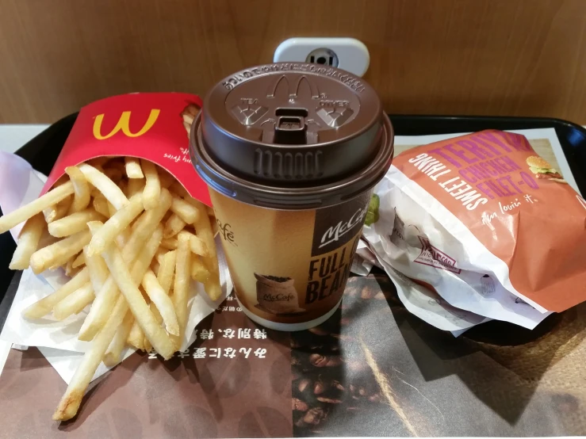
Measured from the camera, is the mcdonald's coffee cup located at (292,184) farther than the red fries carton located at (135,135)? No
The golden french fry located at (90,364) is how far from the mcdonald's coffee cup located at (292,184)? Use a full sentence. The real-world distance between the mcdonald's coffee cup located at (292,184) and the golden french fry located at (90,364) is approximately 134 mm.
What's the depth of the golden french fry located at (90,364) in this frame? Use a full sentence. From the lens, the golden french fry located at (90,364) is about 357 mm away.
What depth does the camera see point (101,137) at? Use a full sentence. The scene depth at point (101,137) is 415 mm.
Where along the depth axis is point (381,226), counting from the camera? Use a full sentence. The photo places point (381,226) at a depth of 430 mm.
